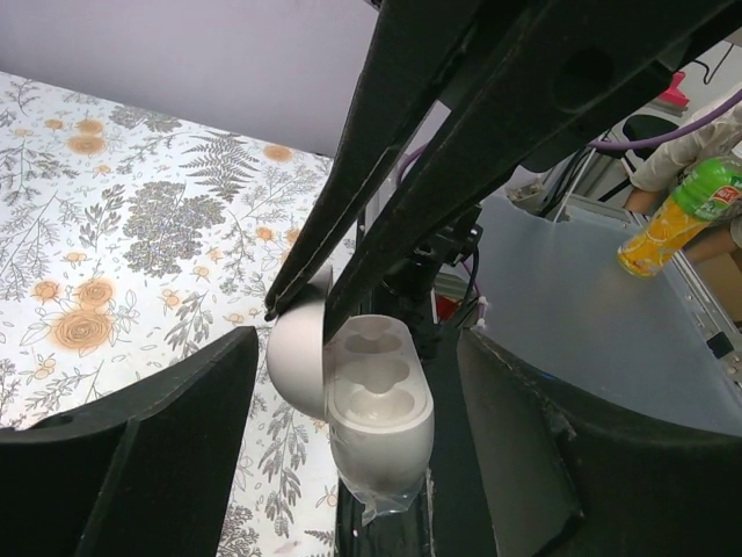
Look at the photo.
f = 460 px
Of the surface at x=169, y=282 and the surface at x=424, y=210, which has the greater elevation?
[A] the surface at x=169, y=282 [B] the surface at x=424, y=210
[B]

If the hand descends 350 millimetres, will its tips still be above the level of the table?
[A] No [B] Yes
[A]

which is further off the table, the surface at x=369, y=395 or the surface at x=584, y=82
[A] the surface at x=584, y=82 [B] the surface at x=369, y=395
[A]

